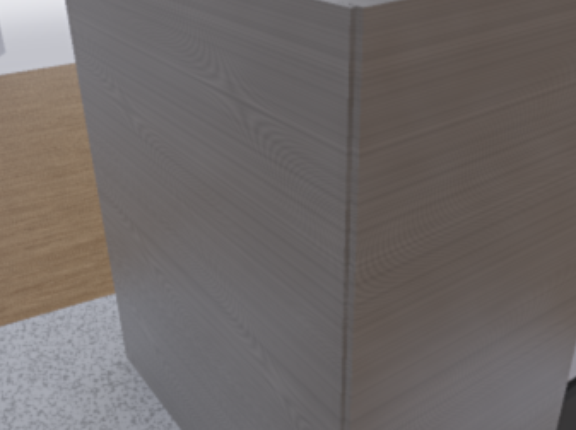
How far does the camera sit from the surface at [417, 359], in mm? Return JSON. -> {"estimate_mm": 467}
The surface at [236, 157] or the surface at [108, 108], farther from camera? Return JSON. -> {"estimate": "surface at [108, 108]"}
How much distance separates the camera from the surface at [373, 169], in mm? Return JSON. -> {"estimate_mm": 368}
which one closer to camera, the surface at [223, 321] or the surface at [527, 169]? Return JSON. -> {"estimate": "surface at [527, 169]"}
Could you estimate how far the surface at [530, 408] is from the camera, in mm? Return JSON. -> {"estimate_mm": 603}
Estimate the real-world distance between the surface at [527, 169] and the surface at [223, 321]. (Unit: mm) Return JSON. -> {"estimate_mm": 266}
